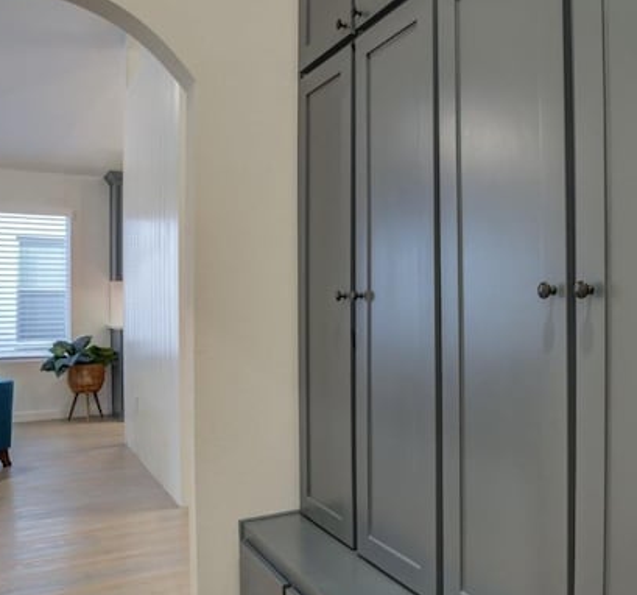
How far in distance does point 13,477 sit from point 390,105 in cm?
416

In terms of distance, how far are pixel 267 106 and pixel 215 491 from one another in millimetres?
1392

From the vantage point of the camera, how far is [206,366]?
2057 millimetres

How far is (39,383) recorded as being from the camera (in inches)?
261

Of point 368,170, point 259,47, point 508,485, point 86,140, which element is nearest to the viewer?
point 508,485

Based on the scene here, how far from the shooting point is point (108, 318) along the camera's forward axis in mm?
7039

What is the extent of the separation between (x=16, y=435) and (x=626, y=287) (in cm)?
613

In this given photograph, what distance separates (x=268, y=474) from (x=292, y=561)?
1.32ft

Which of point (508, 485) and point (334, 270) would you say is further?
point (334, 270)

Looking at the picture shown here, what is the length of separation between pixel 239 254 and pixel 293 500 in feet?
3.07

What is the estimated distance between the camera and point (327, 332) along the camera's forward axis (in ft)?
6.68

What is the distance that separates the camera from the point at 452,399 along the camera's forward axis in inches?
58.0

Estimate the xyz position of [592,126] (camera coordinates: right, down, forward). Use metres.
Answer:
(0.52, -0.32, 1.14)

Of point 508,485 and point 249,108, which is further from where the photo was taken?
point 249,108

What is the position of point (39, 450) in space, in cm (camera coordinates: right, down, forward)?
(-250, 138, 522)

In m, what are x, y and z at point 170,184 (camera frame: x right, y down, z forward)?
(-1.01, -0.77, 4.02)

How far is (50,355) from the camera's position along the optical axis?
6.66 m

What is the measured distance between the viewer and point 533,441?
1.25 metres

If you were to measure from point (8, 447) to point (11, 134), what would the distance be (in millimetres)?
3094

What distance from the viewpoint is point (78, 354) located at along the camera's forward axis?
250 inches

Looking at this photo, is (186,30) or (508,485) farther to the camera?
(186,30)

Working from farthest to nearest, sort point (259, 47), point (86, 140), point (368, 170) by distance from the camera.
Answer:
point (86, 140) → point (259, 47) → point (368, 170)

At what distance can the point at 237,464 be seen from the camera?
2099 mm
